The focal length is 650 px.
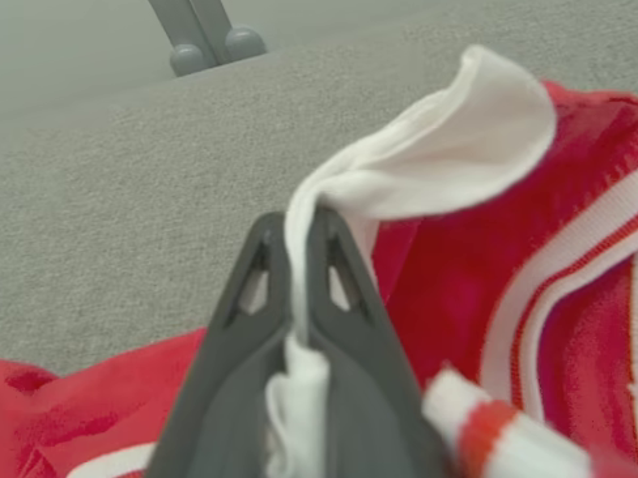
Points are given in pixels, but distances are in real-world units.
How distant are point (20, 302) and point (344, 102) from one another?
16.2cm

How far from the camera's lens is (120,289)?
246 millimetres

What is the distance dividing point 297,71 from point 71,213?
0.435 feet

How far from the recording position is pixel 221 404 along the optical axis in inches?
2.87

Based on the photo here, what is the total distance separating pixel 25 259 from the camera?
277 millimetres

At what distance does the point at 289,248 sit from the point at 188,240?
0.547ft

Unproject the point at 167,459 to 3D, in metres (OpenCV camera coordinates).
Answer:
(-0.015, 0.022, 0.067)

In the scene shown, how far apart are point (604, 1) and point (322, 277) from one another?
0.874 feet

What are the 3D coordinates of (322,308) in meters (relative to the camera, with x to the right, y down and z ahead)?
(0.000, 0.009, 0.084)

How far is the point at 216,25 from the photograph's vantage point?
0.656 metres

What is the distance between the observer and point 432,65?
0.958 feet

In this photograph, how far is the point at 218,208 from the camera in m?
0.262

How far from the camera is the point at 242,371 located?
0.077 meters

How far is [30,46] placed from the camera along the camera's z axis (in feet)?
2.223

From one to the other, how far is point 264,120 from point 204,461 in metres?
0.245

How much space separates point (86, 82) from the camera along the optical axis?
0.712 m

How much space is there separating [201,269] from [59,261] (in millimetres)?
73

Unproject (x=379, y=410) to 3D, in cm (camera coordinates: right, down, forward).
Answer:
(0.6, 1.8, 7.1)

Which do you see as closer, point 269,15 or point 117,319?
point 117,319
